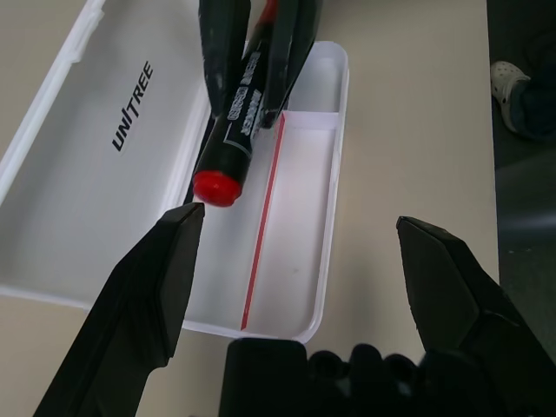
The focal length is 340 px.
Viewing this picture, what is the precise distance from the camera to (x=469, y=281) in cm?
8.2

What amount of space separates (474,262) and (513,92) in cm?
124.6

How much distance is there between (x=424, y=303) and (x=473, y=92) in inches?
7.11

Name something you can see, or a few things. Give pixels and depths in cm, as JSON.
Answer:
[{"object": "pencil case", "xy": [287, 235], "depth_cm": 19.4}]

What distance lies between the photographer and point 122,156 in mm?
166

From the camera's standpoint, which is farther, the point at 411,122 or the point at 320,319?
the point at 411,122

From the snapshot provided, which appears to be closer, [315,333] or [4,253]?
[4,253]

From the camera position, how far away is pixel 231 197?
0.137 m

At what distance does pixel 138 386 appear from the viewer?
0.080m

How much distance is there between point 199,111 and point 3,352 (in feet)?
0.593

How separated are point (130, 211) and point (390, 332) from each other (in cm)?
14.4

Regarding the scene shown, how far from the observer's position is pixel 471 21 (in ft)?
0.804

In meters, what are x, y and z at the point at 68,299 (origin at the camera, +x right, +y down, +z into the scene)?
(-0.084, 0.036, 0.135)

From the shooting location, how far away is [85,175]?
0.482ft

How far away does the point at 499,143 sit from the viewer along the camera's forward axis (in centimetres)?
108.9

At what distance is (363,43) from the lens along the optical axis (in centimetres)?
25.1

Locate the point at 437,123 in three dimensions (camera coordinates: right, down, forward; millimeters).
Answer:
(102, -54, 216)

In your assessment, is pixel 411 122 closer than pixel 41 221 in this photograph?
No
